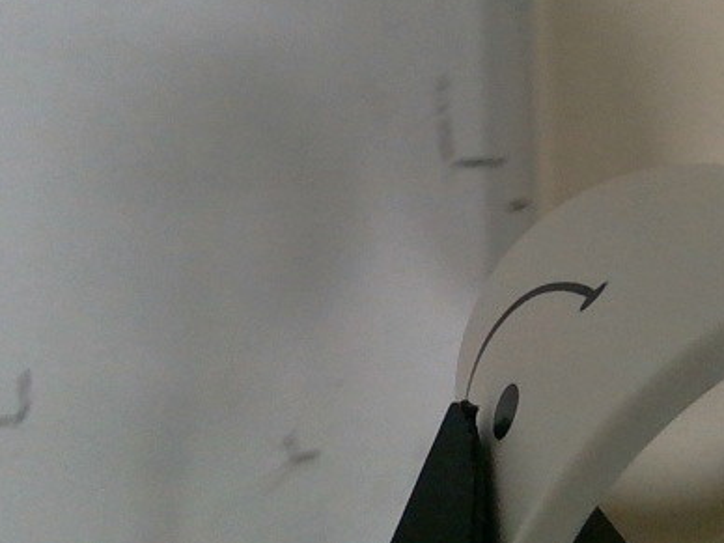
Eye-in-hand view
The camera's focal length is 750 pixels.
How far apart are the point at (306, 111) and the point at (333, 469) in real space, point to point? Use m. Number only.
0.111
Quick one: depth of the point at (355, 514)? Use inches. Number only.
9.0
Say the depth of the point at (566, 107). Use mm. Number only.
239
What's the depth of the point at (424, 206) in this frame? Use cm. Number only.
23.6
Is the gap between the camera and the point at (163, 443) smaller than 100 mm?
nope
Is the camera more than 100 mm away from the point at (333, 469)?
yep
